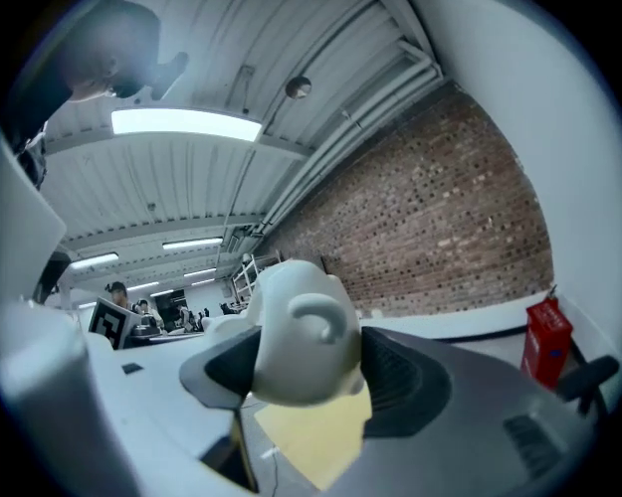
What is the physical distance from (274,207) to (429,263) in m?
2.270

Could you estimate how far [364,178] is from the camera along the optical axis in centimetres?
161.6

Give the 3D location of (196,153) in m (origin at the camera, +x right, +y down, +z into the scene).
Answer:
(-1.258, -1.053, 1.267)

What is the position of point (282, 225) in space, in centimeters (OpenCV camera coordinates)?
(-59.9, -48.6, 306.9)

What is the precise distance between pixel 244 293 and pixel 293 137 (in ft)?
13.228

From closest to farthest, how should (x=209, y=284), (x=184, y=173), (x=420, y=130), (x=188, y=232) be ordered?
1. (x=420, y=130)
2. (x=184, y=173)
3. (x=188, y=232)
4. (x=209, y=284)

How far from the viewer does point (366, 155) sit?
154.1cm

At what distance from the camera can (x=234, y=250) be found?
3795 millimetres

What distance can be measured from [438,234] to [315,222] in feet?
5.364

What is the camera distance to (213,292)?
4615 millimetres

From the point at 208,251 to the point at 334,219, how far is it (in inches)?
137.67

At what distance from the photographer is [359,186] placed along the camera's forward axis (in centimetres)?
168.2

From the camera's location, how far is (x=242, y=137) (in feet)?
3.450

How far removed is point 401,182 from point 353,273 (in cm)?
122.9

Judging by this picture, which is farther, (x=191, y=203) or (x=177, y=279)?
(x=177, y=279)

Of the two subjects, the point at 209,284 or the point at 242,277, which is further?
the point at 209,284

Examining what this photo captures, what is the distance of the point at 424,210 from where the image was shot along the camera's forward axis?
1.204 m

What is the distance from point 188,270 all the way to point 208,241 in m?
2.087

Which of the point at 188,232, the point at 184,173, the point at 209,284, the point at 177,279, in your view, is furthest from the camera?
the point at 209,284

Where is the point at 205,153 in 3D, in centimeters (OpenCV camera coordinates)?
(-117.6, -106.7, 132.3)

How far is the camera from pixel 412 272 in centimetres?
135.9

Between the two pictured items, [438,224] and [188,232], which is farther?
[188,232]

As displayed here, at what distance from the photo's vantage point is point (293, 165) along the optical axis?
208.7 centimetres
